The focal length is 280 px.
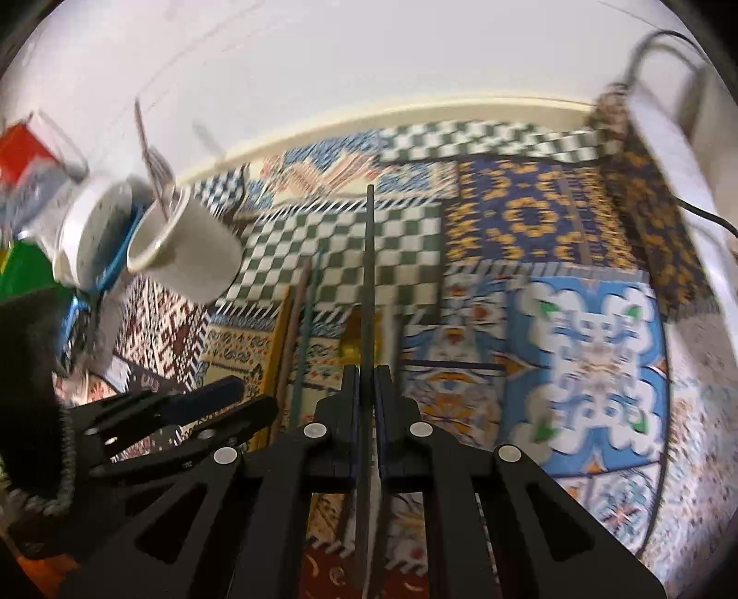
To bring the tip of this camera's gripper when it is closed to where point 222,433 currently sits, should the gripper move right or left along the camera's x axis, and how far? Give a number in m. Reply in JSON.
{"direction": "left", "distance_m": 0.069}

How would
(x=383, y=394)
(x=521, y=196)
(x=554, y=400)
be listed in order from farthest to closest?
(x=521, y=196), (x=554, y=400), (x=383, y=394)

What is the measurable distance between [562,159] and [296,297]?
282mm

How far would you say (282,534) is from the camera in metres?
0.042

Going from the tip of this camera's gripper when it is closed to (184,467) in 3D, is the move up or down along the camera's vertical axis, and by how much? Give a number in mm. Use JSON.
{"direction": "down", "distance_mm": 34}

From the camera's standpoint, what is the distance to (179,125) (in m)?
0.259

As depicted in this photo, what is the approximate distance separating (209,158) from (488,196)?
0.356 m

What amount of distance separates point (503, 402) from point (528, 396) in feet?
0.053

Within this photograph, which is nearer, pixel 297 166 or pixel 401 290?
pixel 401 290

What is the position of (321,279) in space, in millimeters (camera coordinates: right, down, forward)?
(-32, -20, 223)

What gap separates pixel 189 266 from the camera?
0.693 feet

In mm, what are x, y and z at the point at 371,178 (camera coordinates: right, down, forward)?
(10, -122, 255)

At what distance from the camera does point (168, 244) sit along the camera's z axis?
0.597 feet

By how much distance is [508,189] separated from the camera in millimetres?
203

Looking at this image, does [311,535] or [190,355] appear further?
[190,355]

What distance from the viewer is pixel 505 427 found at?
0.455ft

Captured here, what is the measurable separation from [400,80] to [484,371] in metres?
0.265

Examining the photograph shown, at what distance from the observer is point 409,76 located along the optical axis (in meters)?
0.204

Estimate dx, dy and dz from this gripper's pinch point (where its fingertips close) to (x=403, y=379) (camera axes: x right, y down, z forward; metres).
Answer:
(0.025, 0.010, 0.042)

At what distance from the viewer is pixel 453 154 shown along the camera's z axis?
0.765ft

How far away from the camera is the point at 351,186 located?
25.8 cm

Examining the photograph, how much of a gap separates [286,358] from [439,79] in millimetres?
285

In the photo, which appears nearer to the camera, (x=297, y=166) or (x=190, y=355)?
(x=190, y=355)

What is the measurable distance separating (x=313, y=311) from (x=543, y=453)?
0.187m

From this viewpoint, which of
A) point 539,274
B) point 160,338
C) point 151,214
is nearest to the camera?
point 539,274

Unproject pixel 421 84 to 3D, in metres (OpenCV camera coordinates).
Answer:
(0.058, -0.214, 0.210)

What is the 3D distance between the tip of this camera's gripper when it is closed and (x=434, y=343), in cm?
6.4
